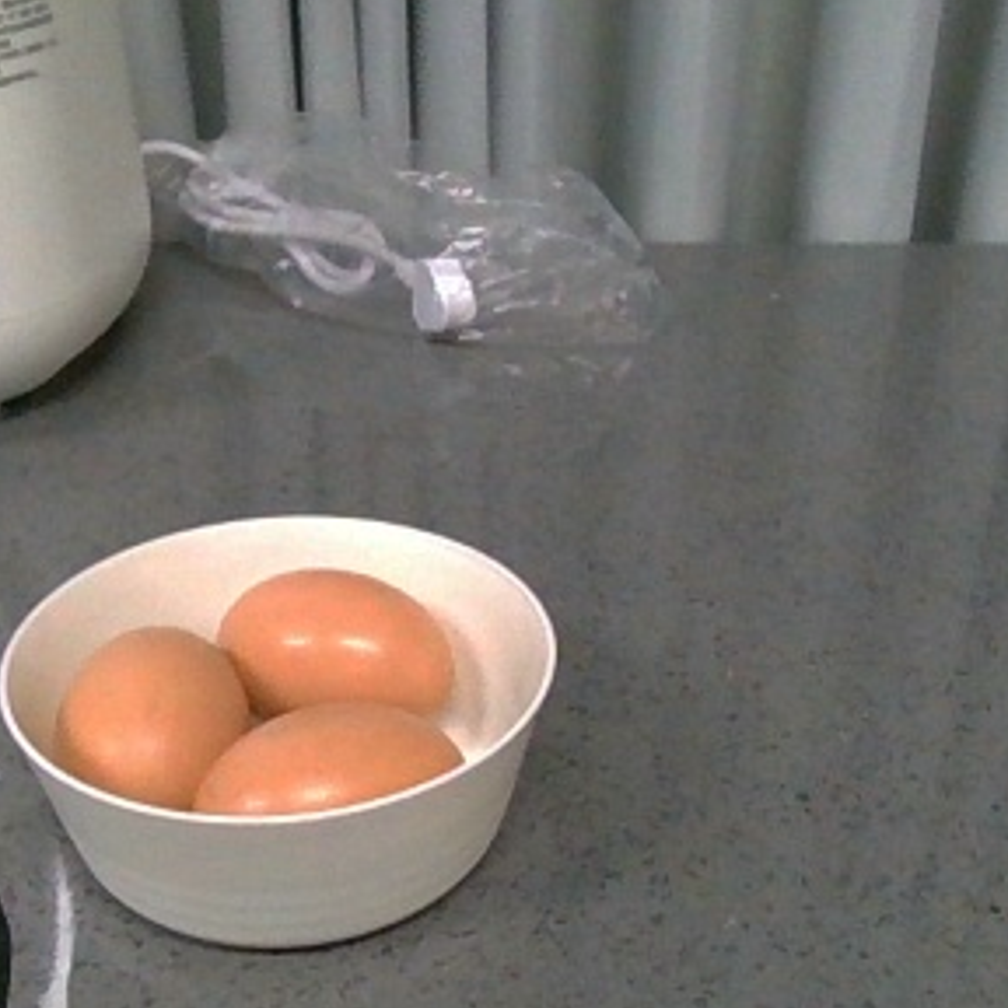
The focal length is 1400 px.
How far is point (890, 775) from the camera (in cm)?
33.3
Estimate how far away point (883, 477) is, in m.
0.476
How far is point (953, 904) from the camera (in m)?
0.295
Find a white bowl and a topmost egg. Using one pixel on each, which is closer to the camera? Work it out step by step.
White bowl: pixel (257, 883), depth ~ 26.2 cm
Topmost egg: pixel (316, 638), depth ~ 31.8 cm
Compare the depths: 26.2 < 31.8
Closer to the camera: white bowl
